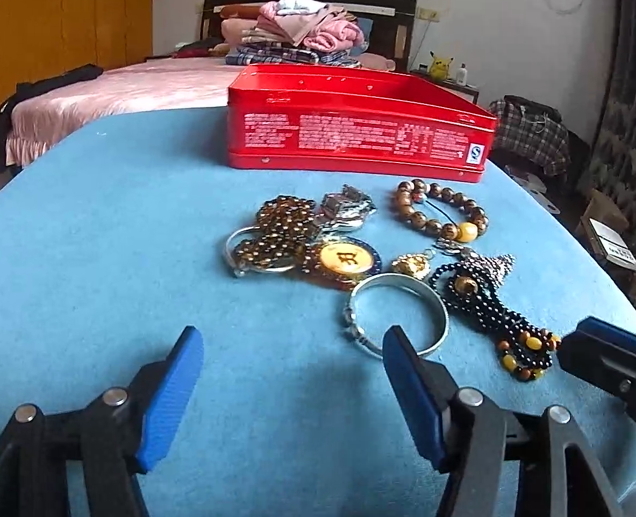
point (415, 272) camera distance (cm): 16.7
the gold medallion at pixel (343, 261) camera distance (cm): 16.6
the open red tin at pixel (357, 124) camera distance (cm): 24.8
the blue tablecloth at pixel (77, 248) camera distance (cm): 16.3
point (218, 285) camera distance (cm): 15.5
point (429, 78) camera distance (cm): 176.6
measured distance the blue tablecloth at pixel (77, 248) to the gold medallion at pixel (343, 261) (cm): 15.9
